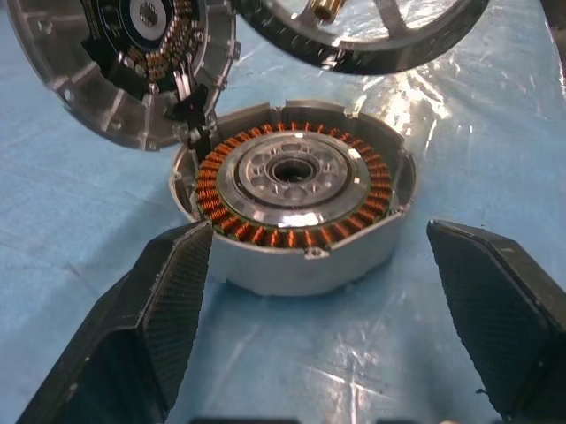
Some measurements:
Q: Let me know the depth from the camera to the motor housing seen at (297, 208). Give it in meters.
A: 0.125m.
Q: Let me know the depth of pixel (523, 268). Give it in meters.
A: 0.069m.
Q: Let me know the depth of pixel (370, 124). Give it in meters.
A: 0.154m.
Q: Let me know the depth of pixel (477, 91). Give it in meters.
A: 0.250m.
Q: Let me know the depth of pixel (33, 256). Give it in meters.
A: 0.143m.
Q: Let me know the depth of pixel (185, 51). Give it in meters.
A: 0.136m.
